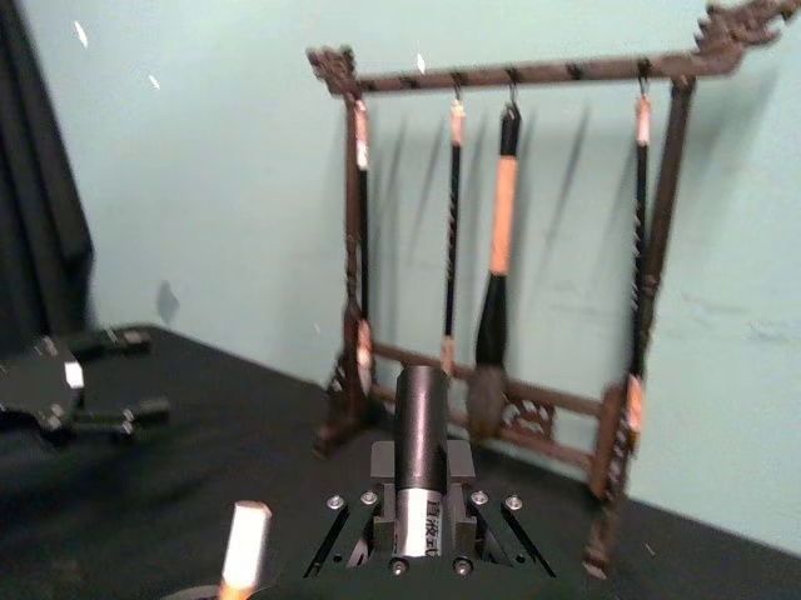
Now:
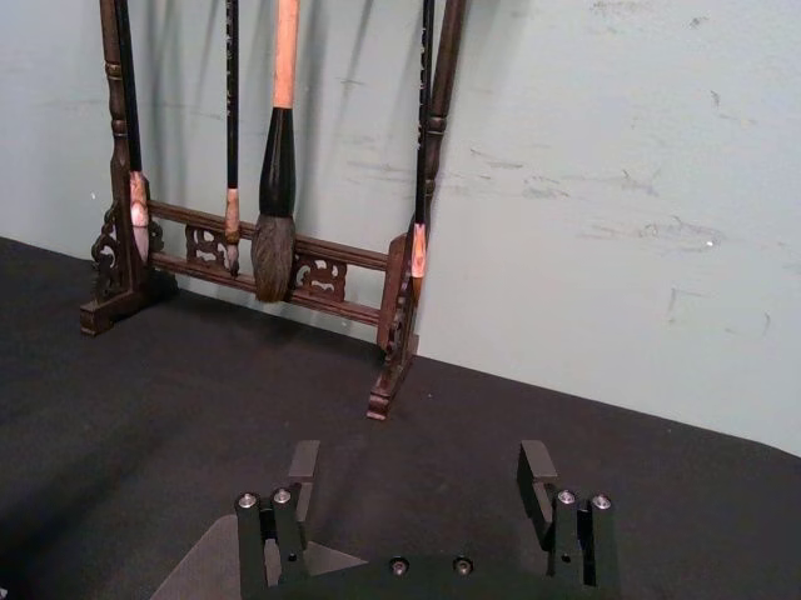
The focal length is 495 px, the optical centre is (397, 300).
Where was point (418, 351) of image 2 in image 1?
[630, 493]
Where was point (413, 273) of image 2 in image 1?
[630, 424]
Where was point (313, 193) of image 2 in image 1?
[516, 332]
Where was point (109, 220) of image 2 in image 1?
[339, 360]
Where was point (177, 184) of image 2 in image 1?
[388, 323]
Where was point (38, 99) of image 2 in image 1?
[283, 253]
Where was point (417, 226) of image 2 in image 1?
[632, 378]
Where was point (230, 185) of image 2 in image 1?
[446, 334]
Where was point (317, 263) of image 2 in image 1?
[525, 404]
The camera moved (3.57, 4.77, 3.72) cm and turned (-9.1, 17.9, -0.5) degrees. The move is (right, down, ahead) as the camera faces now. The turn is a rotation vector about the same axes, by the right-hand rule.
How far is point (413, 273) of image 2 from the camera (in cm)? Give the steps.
Same point in image 1: (630, 424)
Lens distortion: small
With the camera's turn undone = (630, 424) rotated by (9.1, -17.9, 0.5) degrees = (456, 337)
Disparity in y = 337 - 273 = 64 px
Pixels from centre = 337 - 300 = 37 px
Depth = (focal length × move down - pixels from centre × move ahead) / disparity = (495 × 4.77 - 37 × 3.72) / 64 = (2361.15 - 137.64) / 64 = 2223.51 / 64 = 34.7 cm
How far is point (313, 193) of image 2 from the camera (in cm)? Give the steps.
Same point in image 1: (516, 332)
Lens distortion: small
With the camera's turn undone = (516, 332) rotated by (9.1, -17.9, 0.5) degrees = (359, 253)
Disparity in y = 253 - 193 = 60 px
Pixels from centre = 253 - 300 = -47 px
Depth = (focal length × move down - pixels from centre × move ahead) / disparity = (495 × 4.77 - (-47) × 3.72) / 60 = (2361.15 - (-174.84)) / 60 = 2535.99 / 60 = 42.3 cm
